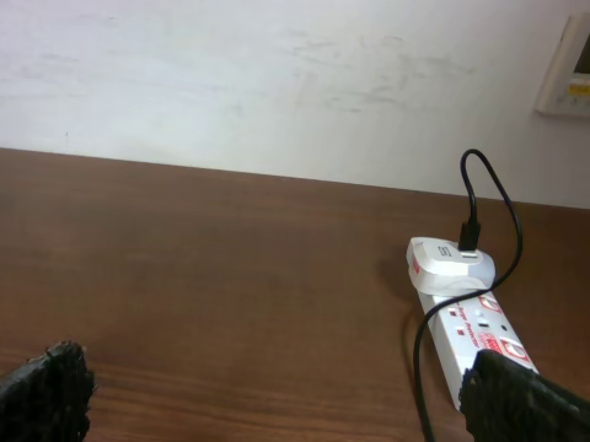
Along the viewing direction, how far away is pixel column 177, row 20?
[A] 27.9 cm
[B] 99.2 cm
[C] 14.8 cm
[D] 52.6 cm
[D]
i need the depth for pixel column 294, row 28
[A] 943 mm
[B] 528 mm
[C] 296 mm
[B]
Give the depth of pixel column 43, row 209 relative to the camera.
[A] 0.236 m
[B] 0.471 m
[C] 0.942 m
[B]
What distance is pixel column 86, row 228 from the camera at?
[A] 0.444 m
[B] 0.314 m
[A]
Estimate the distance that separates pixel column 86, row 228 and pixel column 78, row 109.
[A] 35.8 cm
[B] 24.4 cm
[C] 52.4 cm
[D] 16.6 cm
[B]
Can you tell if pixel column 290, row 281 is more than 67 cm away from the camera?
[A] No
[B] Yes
[A]
